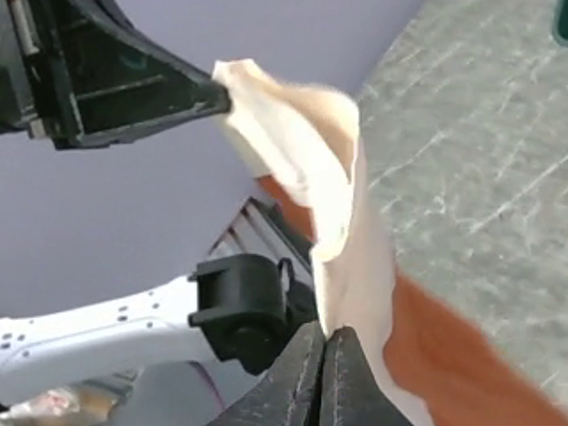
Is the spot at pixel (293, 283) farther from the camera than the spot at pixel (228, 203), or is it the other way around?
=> spot at pixel (228, 203)
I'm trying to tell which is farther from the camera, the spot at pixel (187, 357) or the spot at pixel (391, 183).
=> spot at pixel (391, 183)
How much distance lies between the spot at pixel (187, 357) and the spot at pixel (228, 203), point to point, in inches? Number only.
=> 13.3
